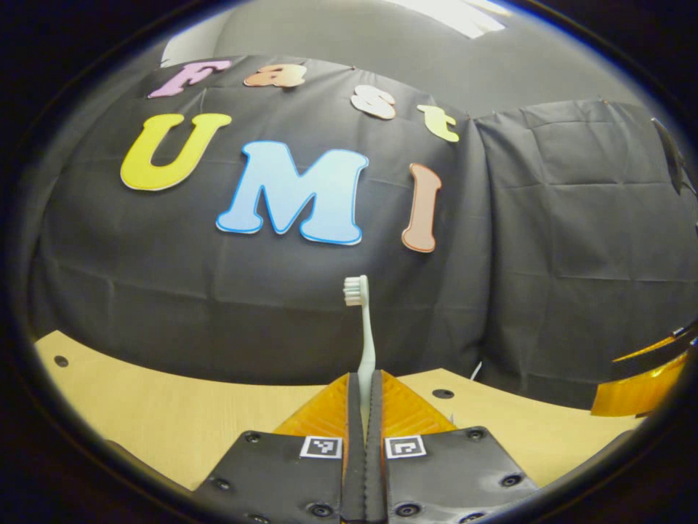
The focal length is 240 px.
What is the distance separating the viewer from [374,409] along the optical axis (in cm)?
7.8

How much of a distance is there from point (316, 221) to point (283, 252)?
13.6cm

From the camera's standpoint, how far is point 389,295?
0.708 metres

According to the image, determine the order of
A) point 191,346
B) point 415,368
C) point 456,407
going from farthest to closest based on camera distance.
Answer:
point 415,368 → point 191,346 → point 456,407

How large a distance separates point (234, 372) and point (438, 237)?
0.824 meters

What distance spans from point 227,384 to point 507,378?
97.6cm

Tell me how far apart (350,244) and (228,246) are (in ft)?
1.108

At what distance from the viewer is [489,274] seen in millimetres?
871

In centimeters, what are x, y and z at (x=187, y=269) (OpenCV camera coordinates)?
(-40.5, 1.9, 48.2)

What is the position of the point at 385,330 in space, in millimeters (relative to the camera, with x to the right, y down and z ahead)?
(114, 242, 694)

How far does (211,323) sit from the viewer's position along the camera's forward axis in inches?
19.30

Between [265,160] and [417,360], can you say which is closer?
[265,160]

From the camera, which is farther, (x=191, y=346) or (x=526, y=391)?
(x=526, y=391)

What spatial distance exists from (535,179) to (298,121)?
0.979m

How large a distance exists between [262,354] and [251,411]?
8.71 inches

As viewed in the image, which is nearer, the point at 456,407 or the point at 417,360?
the point at 456,407

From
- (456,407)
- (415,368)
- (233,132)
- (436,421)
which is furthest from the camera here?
(415,368)

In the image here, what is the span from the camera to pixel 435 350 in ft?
2.517

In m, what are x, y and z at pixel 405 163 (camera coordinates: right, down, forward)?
(0.203, -0.417, 0.774)

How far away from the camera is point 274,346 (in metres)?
0.550

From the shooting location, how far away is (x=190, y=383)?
0.353 metres

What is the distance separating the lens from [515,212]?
31.05 inches

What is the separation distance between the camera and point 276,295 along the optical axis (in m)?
0.572
